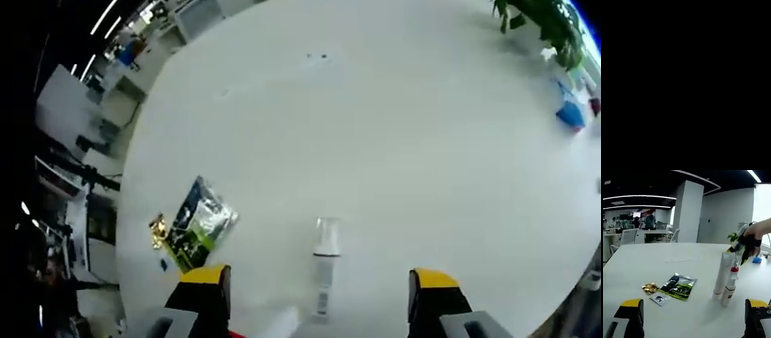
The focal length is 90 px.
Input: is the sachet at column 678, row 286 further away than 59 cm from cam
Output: No.
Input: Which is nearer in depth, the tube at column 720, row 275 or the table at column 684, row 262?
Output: That would be the tube.
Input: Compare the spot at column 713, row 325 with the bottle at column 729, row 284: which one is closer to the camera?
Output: The spot at column 713, row 325 is in front.
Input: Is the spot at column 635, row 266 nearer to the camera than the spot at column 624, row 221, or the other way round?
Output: The spot at column 635, row 266 is closest.
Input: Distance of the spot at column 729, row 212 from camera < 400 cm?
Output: Yes.
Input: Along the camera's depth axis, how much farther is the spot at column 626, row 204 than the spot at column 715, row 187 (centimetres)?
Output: It's 169.3 cm deeper.
